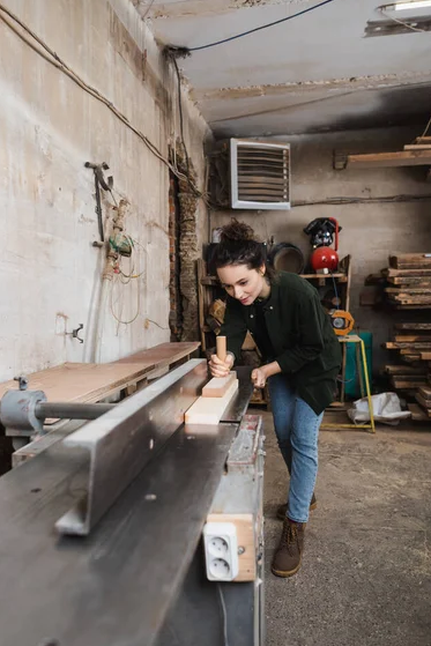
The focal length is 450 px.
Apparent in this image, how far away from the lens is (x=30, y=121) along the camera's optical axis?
1.83 metres

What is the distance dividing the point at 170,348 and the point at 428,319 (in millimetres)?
3273

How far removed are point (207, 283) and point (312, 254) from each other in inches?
46.6

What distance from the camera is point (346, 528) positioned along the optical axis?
230 cm

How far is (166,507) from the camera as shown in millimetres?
803

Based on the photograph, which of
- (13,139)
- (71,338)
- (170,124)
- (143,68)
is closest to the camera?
(13,139)

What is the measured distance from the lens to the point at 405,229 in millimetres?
5175

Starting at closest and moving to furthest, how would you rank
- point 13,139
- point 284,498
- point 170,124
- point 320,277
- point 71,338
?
point 13,139
point 71,338
point 284,498
point 170,124
point 320,277

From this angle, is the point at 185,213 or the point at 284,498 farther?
the point at 185,213

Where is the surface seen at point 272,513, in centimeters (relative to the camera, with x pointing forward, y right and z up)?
(245, 31, -103)

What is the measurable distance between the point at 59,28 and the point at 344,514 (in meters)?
2.81

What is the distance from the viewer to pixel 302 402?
1.99 meters

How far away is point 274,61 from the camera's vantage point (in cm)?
372

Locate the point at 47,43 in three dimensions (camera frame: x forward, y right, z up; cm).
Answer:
(195, -73, 122)

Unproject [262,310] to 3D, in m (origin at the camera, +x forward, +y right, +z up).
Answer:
(1.98, 0.21, 0.06)

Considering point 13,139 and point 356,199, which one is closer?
point 13,139

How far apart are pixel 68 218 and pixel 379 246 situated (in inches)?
160

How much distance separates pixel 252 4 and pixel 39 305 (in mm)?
2489

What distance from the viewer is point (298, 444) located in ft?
6.52

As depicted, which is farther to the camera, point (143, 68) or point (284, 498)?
point (143, 68)

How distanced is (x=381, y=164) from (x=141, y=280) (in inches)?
110

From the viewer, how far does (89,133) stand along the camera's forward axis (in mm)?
2341

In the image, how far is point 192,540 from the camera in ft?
2.31
